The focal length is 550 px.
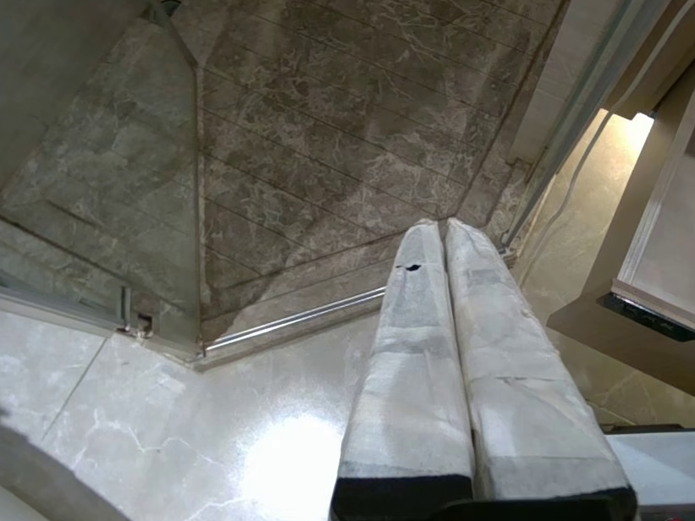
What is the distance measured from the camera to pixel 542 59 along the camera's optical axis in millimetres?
1082

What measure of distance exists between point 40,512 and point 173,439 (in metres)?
0.24

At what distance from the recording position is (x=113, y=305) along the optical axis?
679mm

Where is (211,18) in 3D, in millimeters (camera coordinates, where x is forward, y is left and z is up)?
(1173, 280, 502)

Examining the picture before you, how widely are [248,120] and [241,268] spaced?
29.8 cm

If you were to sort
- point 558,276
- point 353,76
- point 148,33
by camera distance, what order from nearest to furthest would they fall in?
point 148,33, point 558,276, point 353,76

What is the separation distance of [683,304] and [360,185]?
576mm

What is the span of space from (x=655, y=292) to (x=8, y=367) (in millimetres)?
1066

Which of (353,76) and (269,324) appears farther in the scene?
(353,76)

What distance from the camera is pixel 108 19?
74.6 centimetres

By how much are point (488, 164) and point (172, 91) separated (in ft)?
1.89

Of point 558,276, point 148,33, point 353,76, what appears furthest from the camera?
point 353,76

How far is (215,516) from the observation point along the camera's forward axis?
2.980 feet

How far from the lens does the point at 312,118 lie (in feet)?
3.55

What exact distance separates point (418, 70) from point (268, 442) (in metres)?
0.76

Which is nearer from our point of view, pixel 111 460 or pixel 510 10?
pixel 111 460

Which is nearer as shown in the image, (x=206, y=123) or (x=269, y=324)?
(x=269, y=324)

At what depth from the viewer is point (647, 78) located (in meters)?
0.75

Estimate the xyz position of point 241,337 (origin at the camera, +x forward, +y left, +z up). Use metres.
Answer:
(0.948, 0.177, -0.130)

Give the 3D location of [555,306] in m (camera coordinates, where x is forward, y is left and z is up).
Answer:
(0.961, -0.374, -0.083)

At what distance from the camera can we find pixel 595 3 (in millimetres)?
608

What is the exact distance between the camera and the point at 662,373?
69.0cm

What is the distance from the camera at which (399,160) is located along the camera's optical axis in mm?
1045
